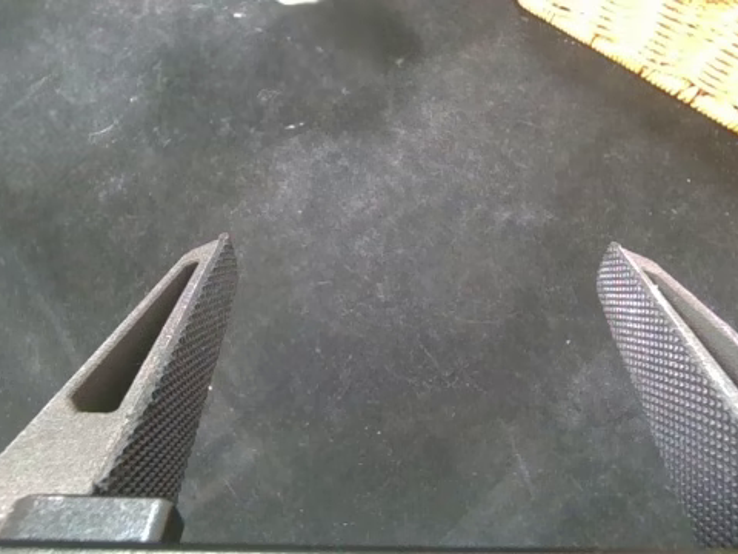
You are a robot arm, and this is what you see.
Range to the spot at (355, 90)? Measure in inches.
about 11.6 in
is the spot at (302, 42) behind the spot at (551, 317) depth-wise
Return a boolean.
true
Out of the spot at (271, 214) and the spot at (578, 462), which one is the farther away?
the spot at (271, 214)
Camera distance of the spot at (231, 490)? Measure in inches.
about 9.1 in
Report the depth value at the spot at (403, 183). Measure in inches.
about 10.5 in
